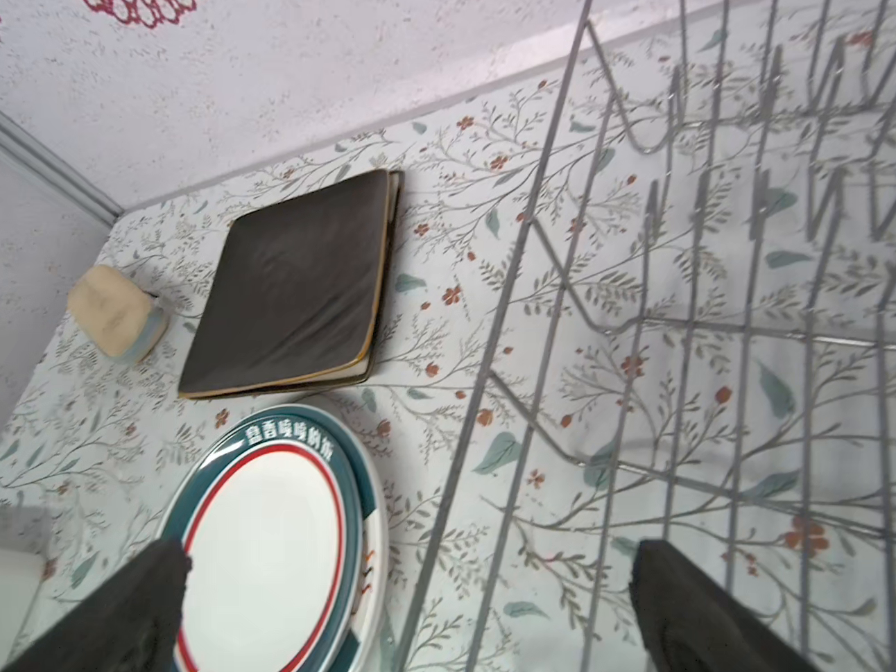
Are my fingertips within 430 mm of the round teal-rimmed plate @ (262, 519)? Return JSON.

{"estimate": true}

